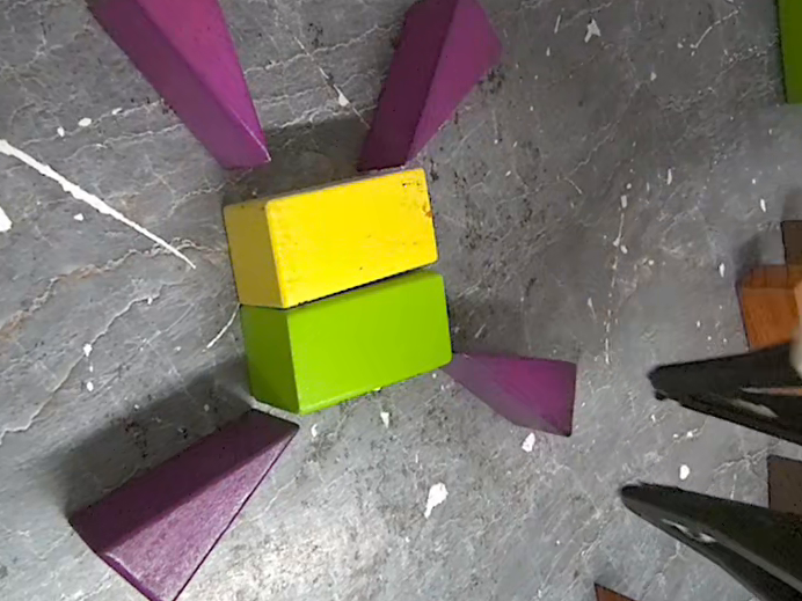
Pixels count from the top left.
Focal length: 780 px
Would the yellow brick go between two walls 50 mm apart?
Options: Yes | No
Yes
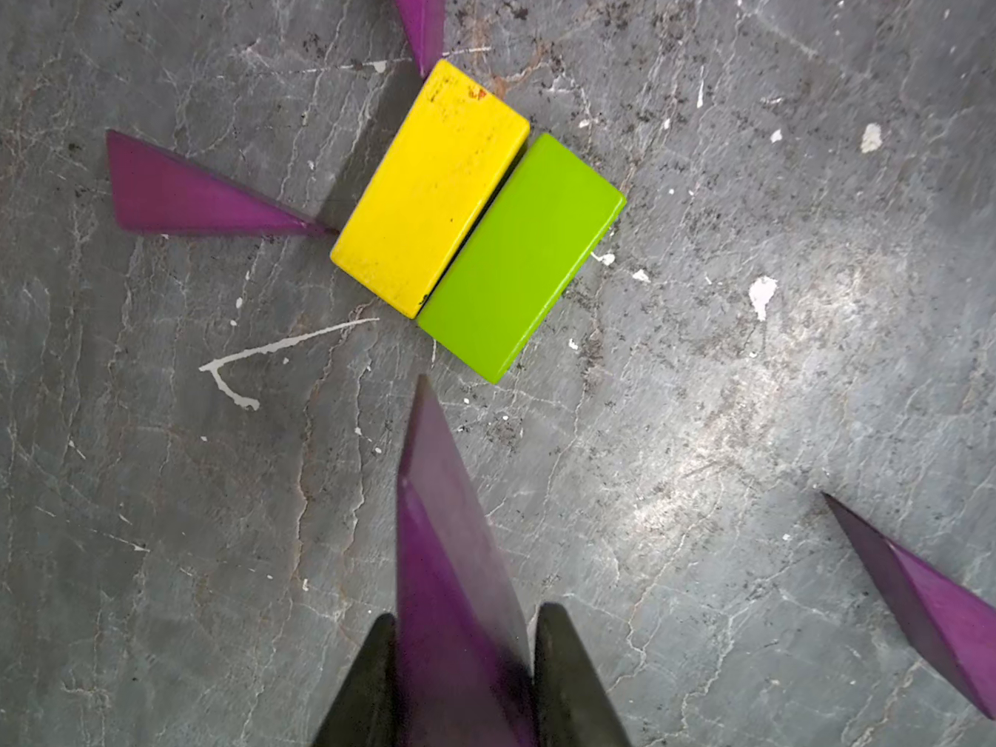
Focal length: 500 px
Would the green brick at [553, 213] go between two walls 40 mm apart?
Options: No | Yes
Yes
